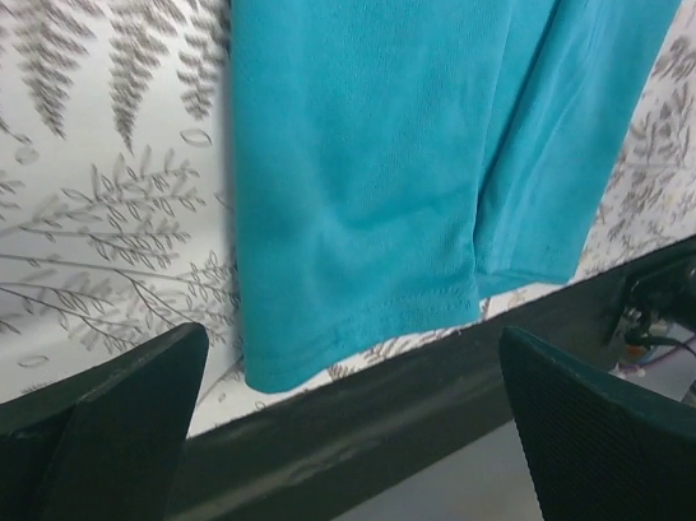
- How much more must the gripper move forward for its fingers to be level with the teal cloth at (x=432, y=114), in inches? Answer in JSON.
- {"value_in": 3.6}
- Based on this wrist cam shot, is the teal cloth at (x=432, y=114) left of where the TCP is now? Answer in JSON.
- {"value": false}
